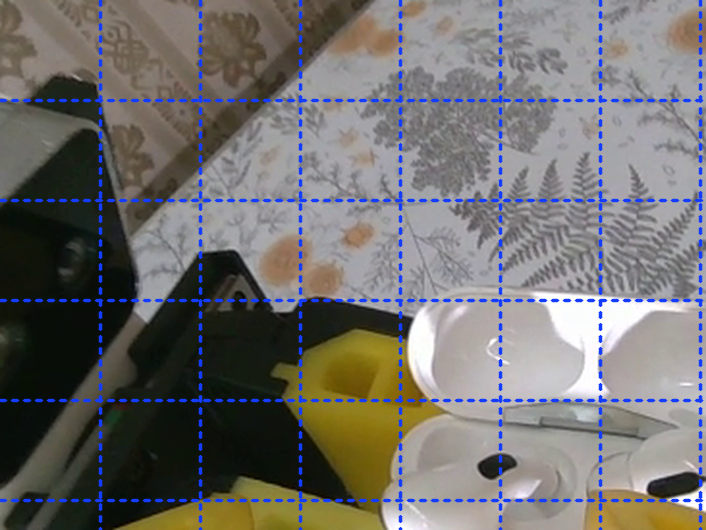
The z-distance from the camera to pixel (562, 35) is 50 centimetres.
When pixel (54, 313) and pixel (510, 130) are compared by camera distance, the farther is pixel (510, 130).
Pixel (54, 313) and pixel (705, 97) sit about 41 centimetres from each other.
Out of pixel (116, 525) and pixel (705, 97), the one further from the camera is pixel (705, 97).
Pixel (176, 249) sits 58 centimetres from the camera.
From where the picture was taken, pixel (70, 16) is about 59 centimetres away.
